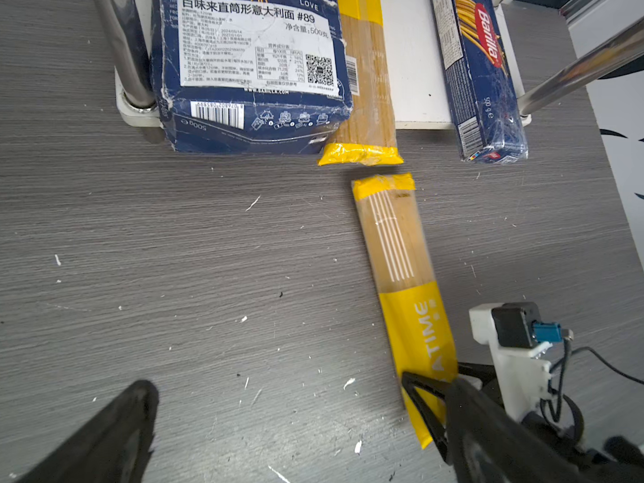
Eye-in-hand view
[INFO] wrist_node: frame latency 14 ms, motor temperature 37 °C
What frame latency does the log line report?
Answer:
The log line reports a frame latency of 14 ms.
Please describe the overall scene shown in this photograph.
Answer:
A black gripper holds a yellow package of long, thin noodles or pasta above a grey, wood-grained surface scattered with small white specks. At the top, blue boxes and another yellow package rest on a white shelf with metal posts. A small black device on a white bracket, with cables attached, is visible at the lower right.
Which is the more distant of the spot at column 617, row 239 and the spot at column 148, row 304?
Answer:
the spot at column 617, row 239
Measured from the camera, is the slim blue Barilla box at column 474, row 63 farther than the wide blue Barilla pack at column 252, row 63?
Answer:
yep
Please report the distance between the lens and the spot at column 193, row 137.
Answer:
around 21.8 cm
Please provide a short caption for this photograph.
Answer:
Gripper holding a yellow noodle package near a shelf
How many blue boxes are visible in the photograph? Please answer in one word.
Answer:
Two
